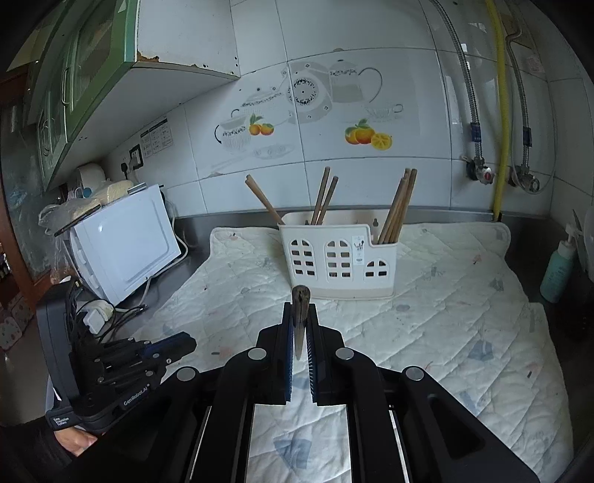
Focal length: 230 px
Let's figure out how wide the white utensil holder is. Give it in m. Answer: 0.186m
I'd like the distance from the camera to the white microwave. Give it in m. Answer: 0.465m
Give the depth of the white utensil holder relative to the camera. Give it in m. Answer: 0.367m
